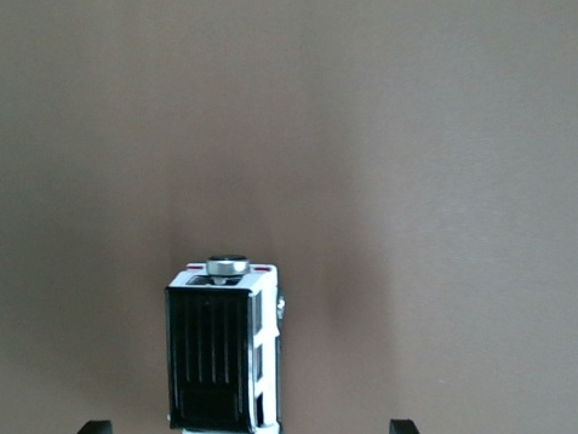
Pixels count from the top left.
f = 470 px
How much greater is the camera distance to the surface at <234, 252> than to the surface at <253, 426>? I need it in centimeters.
=> About 5 cm.
Check whether the distance from the camera to the white jeep toy at pixel <223, 376> exceeds 48 cm.
=> No.
How far away from the viewer does the surface at <98, 38> sit? I need it in centimeters.
=> About 27 cm.
What's the straight distance from the surface at <253, 426> over to the white jeep toy at pixel <223, 376>? I need it in centimeters.
=> About 3 cm.
For this image, determine the depth of the surface at <411, 46>. I need it in centimeters.
=> About 24 cm.
How far does the surface at <202, 121> lie from the point of view of this shot? I need it in centimeters.
=> About 26 cm.
how far the surface at <521, 118> from the surface at <234, 252>
I need it in centimeters.
=> About 16 cm.
